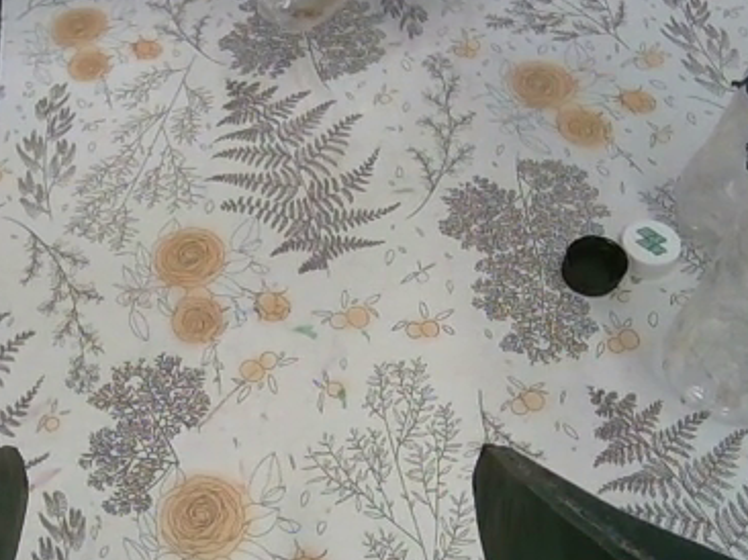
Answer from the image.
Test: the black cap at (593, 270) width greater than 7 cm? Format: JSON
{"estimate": false}

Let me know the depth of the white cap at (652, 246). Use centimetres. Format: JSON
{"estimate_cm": 40.1}

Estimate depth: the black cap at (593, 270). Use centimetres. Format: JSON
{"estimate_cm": 40.6}

